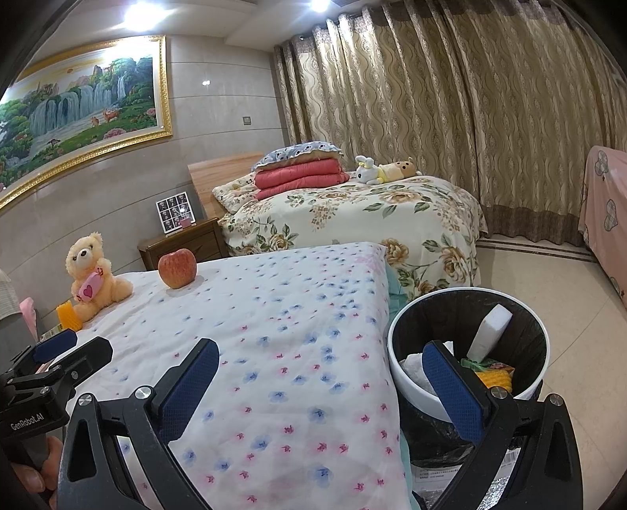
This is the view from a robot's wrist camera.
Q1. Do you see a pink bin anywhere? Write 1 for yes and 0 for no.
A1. 0

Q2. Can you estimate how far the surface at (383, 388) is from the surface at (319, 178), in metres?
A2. 1.397 metres.

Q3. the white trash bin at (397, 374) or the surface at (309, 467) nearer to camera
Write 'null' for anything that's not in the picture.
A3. The surface at (309, 467).

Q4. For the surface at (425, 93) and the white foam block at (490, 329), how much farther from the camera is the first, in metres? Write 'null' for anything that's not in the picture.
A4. 1.247 metres.

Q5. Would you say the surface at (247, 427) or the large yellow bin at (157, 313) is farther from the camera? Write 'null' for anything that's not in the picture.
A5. null

